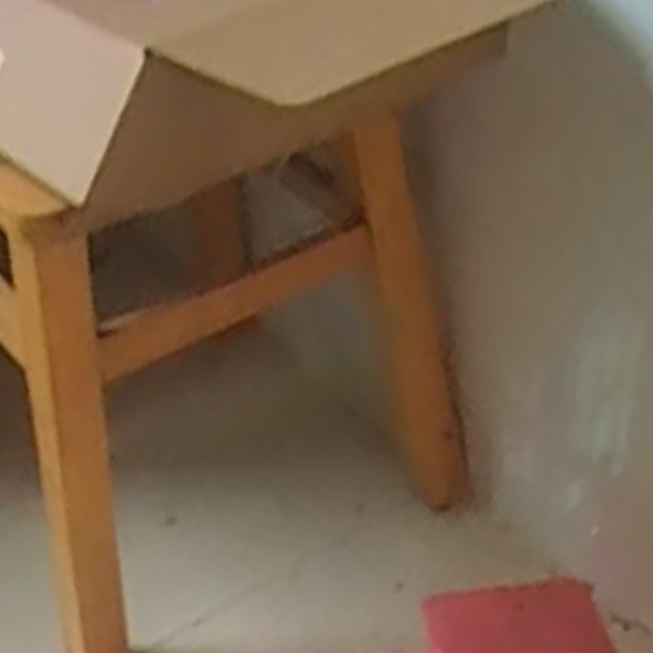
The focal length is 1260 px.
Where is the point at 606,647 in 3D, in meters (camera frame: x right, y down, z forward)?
(0.199, 0.229, 0.909)

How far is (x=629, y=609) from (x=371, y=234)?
13.16 inches

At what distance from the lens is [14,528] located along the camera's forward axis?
0.989 metres

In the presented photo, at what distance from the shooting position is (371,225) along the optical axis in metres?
0.878

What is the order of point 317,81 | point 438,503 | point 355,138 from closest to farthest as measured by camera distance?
point 317,81
point 355,138
point 438,503

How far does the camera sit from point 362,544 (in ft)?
3.260

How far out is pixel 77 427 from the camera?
80.8 centimetres

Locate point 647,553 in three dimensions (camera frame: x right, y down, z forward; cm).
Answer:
(23.7, 16.8, 94.9)

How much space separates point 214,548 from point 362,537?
0.118m

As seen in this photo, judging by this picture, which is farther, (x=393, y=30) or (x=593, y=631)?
(x=593, y=631)

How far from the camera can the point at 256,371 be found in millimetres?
1221

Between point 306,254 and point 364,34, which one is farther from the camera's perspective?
point 306,254

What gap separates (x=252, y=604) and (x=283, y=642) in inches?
1.71

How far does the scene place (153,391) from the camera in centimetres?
118.4

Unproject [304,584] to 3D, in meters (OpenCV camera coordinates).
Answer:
(-0.017, 0.198, 0.964)

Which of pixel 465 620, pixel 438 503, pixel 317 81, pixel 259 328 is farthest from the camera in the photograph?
pixel 259 328

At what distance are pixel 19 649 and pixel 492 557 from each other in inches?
14.43

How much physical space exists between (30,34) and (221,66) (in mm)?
159

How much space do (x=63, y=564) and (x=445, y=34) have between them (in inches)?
17.16

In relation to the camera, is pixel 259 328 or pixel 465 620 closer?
pixel 465 620

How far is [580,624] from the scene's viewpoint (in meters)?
0.920

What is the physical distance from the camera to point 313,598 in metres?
0.950

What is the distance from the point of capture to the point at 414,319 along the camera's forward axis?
92.9cm
